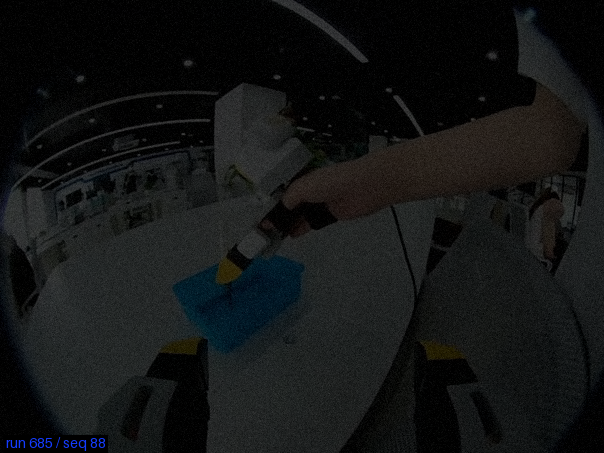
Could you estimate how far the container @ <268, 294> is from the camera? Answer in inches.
About 10 in from the camera.
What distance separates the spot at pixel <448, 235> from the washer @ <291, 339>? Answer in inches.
roughly 43 in
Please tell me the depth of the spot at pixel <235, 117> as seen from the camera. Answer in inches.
94 in from the camera.
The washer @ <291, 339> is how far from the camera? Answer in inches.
9 in.
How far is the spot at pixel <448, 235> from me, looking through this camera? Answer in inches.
37 in or so.
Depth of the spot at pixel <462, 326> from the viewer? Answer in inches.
Its depth is about 7 in.
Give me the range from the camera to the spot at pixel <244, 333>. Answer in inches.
The camera is 9 in from the spot at pixel <244, 333>.
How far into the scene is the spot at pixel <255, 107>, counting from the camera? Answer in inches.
It's about 95 in away.
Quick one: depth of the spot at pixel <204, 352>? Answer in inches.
It's about 3 in away.
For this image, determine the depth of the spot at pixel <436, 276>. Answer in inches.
12 in or so.
